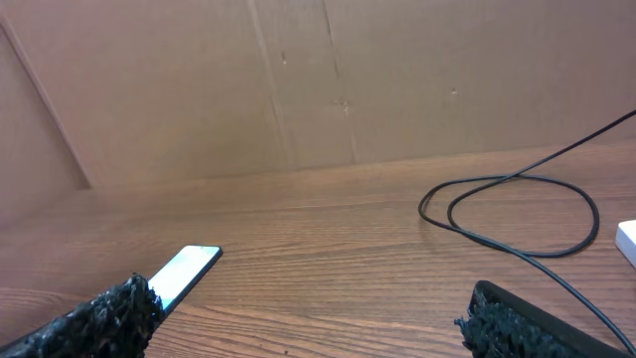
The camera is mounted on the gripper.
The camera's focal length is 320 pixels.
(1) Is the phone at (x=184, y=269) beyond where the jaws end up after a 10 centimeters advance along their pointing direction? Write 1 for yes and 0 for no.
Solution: 1
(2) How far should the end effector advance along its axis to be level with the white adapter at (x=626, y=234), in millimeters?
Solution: 179 millimeters
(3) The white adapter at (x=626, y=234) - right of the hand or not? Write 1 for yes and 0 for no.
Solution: 1
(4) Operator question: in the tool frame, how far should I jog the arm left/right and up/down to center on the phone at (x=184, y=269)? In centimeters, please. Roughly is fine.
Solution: Left by 19 centimeters; down by 23 centimeters
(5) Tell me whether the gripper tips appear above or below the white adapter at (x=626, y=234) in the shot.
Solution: Below
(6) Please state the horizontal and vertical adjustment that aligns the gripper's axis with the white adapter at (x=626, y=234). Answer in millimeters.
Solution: Right by 288 millimeters; down by 100 millimeters
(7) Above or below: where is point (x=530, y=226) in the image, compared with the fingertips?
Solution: Above
